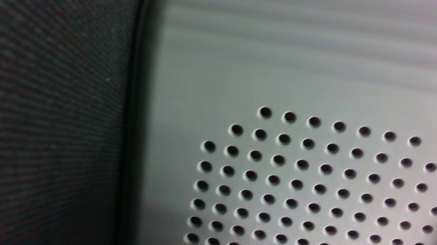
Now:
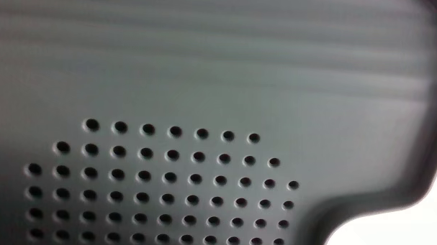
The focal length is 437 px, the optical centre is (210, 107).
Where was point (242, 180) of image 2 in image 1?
[395, 181]
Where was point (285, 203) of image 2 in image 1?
[433, 209]
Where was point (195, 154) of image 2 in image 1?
[354, 150]
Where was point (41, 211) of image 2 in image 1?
[207, 184]
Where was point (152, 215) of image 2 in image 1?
[302, 202]
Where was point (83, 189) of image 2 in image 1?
[247, 169]
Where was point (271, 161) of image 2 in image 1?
[427, 165]
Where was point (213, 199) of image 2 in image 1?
[363, 195]
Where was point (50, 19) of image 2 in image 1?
[243, 17]
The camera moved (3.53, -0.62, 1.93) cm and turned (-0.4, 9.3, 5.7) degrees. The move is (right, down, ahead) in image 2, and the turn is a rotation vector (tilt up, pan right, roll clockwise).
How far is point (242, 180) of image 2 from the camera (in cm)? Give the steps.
Same point in image 1: (395, 181)
Lens distortion: small
With the camera's turn undone = (395, 181) rotated by (0.4, -9.3, -5.7) degrees = (322, 160)
Parallax in x = 322 - 242 = 80 px
Pixels from centre = 322 - 210 = 112 px
Depth = (focal length * move right - pixels from centre * move ahead) / parallax = (437 * 3.53 - 112 * 1.93) / 80 = (1542.61 - 216.16) / 80 = 1326.45 / 80 = 16.6 cm
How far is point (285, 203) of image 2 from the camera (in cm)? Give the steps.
Same point in image 1: (433, 209)
Lens distortion: small
With the camera's turn undone = (433, 209) rotated by (0.4, -9.3, -5.7) degrees = (358, 181)
Parallax in x = 358 - 285 = 73 px
Pixels from centre = 358 - 210 = 148 px
Depth = (focal length * move right - pixels from centre * move ahead) / parallax = (437 * 3.53 - 148 * 1.93) / 73 = (1542.61 - 285.64) / 73 = 1256.97 / 73 = 17.2 cm
